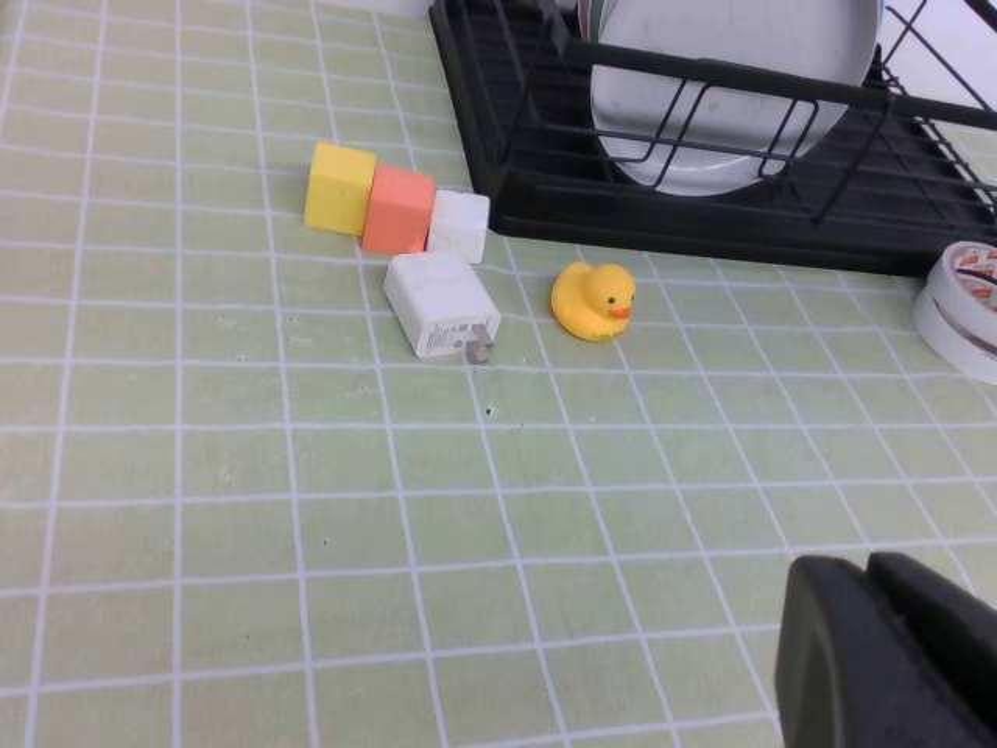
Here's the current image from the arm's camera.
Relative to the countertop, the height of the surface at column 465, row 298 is one inch.
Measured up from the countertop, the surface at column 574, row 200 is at one inch.
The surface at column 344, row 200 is one inch above the countertop.
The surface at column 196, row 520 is zero inches above the countertop.
